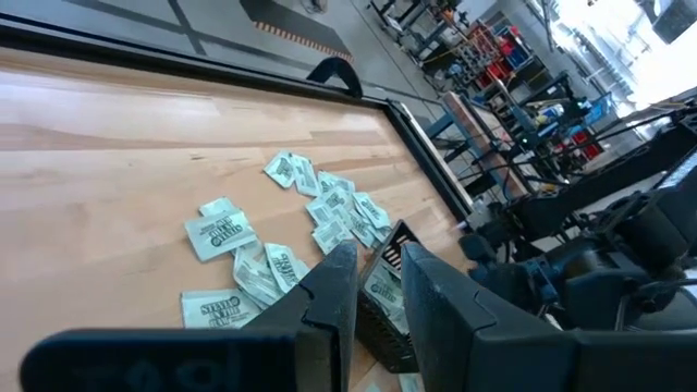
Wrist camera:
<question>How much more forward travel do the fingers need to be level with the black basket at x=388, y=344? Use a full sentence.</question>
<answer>Projected onto the approach axis, the distance from the fingertips to the black basket at x=388, y=344 comes to 16.8 centimeters.</answer>
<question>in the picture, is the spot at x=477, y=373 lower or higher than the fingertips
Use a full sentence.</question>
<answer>In the picture, the spot at x=477, y=373 appears lower than the fingertips.</answer>
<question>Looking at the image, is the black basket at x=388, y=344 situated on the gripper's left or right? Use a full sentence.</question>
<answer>The black basket at x=388, y=344 lies to the gripper's right.</answer>
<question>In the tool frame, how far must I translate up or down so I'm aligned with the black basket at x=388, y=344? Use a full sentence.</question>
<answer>The TCP, moving up or down in the tool frame to center on the black basket at x=388, y=344, needs to go 18.7 centimeters down.</answer>
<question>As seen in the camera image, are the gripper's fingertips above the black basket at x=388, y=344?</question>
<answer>Yes.</answer>
